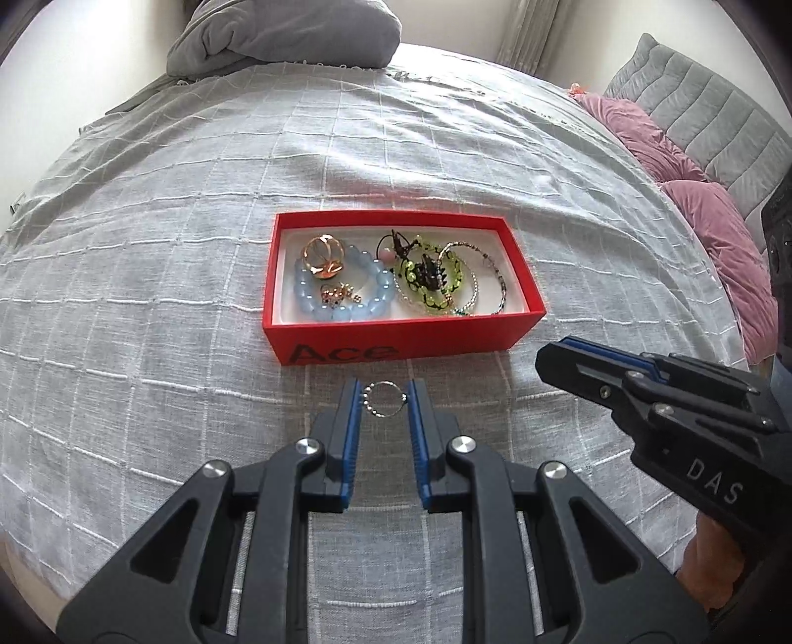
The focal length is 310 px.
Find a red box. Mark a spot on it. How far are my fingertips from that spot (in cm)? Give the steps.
Where the fingertips would meet: at (383, 392), depth ≈ 13.1 cm
Red box: at (306, 343), depth ≈ 17.6 cm
Forward = object depth - fingertip depth = 17.6 - 13.1 = 4.5 cm
Right of the fingertips ≈ -4.5 cm
Down from the fingertips ≈ -1.7 cm
Straight-line distance = √(forward² + right² + down²) = √(4.5² + (-4.5)² + (-1.7)²) = 6.6 cm
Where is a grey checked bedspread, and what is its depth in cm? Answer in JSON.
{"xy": [138, 367], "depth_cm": 17.9}
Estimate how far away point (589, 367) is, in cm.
9.9
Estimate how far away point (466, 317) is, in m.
0.17
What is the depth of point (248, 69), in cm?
48.0
